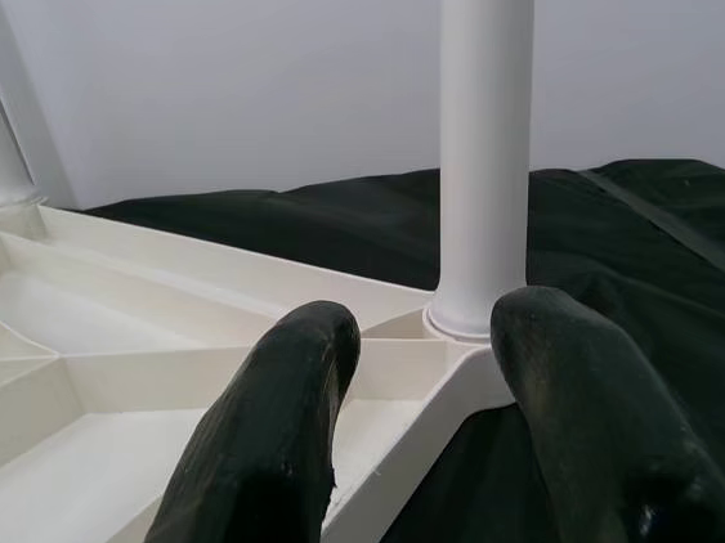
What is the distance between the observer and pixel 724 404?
212 mm

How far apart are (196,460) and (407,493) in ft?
0.43

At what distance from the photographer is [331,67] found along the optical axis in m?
0.49

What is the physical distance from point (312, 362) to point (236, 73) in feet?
1.58

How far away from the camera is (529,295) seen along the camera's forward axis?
0.293 ft

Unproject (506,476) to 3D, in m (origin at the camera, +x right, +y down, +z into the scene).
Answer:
(0.051, 0.073, 0.184)

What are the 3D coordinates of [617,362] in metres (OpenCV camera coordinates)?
(0.033, 0.012, 0.067)

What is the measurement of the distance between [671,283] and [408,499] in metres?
0.23

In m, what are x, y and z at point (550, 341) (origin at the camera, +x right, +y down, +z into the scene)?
(0.028, 0.010, 0.076)

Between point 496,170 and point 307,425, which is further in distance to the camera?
point 496,170

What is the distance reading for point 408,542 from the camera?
0.17 meters

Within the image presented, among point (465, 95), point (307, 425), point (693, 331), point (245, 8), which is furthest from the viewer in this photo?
point (245, 8)

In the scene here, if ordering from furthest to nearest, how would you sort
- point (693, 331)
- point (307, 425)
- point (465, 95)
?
point (693, 331)
point (465, 95)
point (307, 425)

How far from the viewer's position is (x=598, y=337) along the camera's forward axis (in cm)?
7.1

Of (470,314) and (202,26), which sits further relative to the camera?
(202,26)

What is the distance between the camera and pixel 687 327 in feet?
0.88

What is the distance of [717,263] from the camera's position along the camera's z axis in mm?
327

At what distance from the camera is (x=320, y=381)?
0.231 feet

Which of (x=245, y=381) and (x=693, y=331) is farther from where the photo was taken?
(x=693, y=331)

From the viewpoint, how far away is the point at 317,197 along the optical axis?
1.670 ft

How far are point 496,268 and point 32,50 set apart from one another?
51.7 cm

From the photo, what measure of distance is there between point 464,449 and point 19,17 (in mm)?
552

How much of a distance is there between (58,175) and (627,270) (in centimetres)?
53.4
